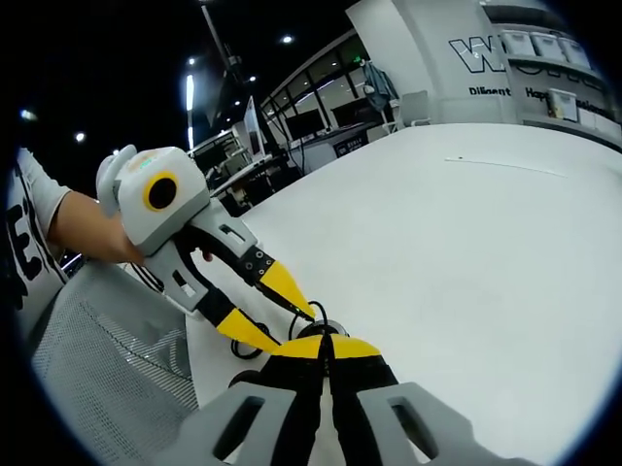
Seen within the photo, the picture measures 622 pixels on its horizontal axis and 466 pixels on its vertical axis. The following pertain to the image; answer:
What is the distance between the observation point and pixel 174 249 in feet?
0.435

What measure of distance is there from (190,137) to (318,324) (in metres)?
5.115

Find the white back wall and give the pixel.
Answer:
[440,74]

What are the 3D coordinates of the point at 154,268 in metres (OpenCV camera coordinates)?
(-0.129, 0.023, 0.121)

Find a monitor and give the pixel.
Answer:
[250, 122]

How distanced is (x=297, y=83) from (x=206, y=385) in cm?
480.3

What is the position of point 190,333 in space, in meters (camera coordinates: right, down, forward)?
(-0.177, 0.131, 0.221)

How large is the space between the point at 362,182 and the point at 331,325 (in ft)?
1.178

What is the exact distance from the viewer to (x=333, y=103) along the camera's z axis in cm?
324.5

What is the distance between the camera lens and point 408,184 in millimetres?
337

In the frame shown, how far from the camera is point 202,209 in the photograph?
0.513 ft

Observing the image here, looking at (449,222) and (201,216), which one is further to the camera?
(449,222)

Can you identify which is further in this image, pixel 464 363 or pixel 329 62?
pixel 329 62

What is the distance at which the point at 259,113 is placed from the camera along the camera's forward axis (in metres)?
0.619

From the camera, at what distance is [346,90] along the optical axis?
2.906m

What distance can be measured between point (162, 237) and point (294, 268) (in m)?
0.166

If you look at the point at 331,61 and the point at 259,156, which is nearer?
the point at 259,156

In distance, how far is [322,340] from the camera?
0.099 m

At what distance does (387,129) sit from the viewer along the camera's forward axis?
82.06 inches
